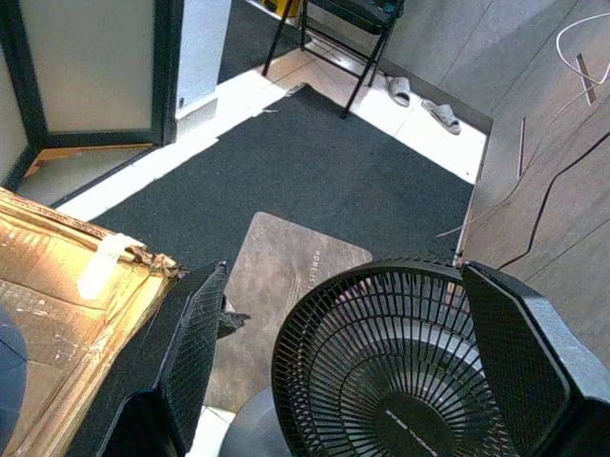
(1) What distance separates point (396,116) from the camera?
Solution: 64.6 inches
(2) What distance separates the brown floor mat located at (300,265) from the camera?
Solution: 39.4 inches
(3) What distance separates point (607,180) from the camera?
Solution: 27.5 inches
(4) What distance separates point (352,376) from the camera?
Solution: 15.4 inches
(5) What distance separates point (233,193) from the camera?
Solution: 42.1 inches
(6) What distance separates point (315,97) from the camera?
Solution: 59.5 inches
